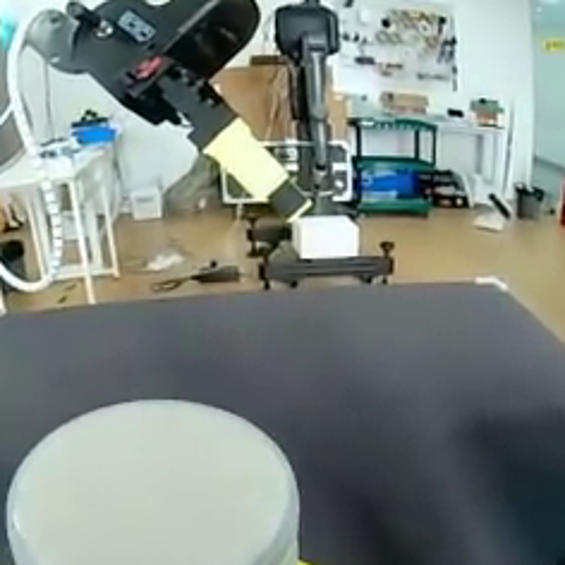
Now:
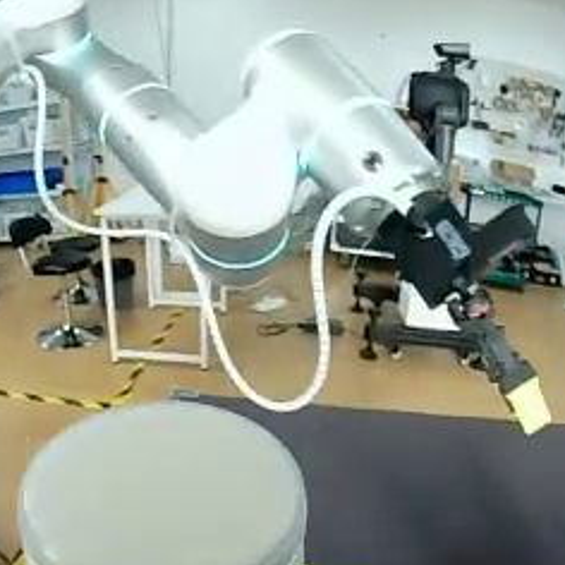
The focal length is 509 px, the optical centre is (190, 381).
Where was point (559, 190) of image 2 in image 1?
[454, 113]
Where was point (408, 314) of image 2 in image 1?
[302, 248]
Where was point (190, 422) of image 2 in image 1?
moved
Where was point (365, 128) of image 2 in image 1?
out of view
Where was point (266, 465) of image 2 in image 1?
moved
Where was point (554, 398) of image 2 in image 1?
hidden
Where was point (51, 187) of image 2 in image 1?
out of view
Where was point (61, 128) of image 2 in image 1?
out of view
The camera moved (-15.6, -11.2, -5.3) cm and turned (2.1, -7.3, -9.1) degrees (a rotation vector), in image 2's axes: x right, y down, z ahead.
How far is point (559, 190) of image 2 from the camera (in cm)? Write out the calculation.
Match in image 1: (454, 113)
Lens distortion: too large to triangulate
Depth by eye ≈ 336.6 cm
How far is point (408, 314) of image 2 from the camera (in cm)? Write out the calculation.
Match in image 1: (302, 248)
Lens distortion: too large to triangulate
Depth by eye ≈ 234.1 cm
